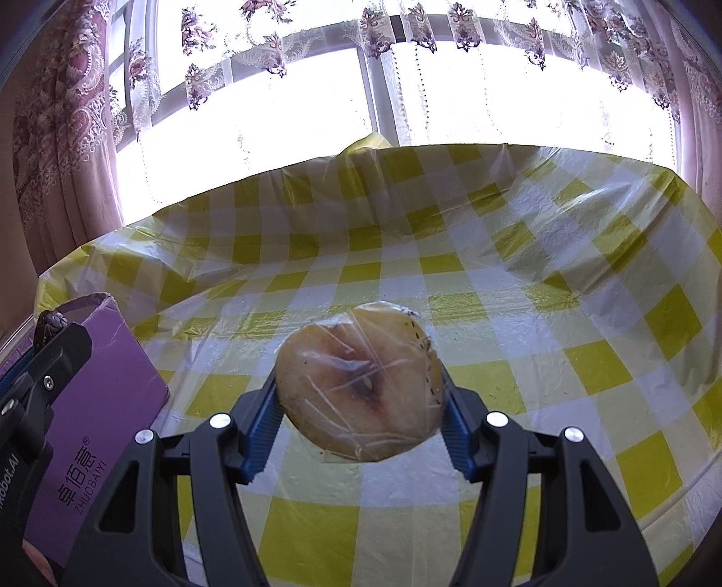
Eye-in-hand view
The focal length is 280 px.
pixel x=141, y=213 camera distance: 53.5 centimeters
distance between pixel x=321, y=262 and pixel x=451, y=258: 21.1 centimeters
lens-to-pixel x=451, y=258 distance: 38.5 centimeters
range to pixel x=428, y=184: 44.6 centimeters
